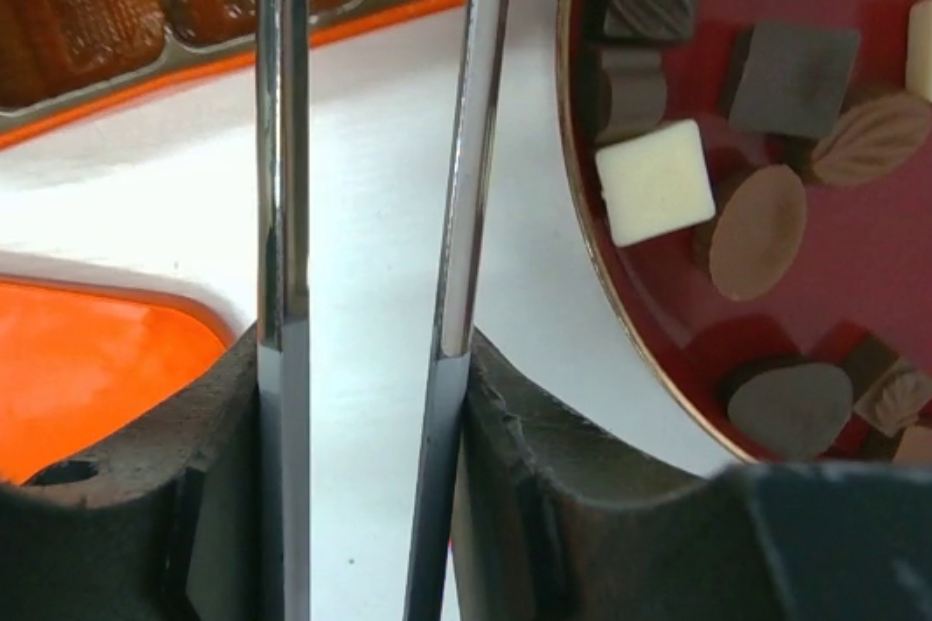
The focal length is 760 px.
From this photo, how wide is the chocolate at (792, 60) in mm? Format: JSON

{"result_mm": 30}

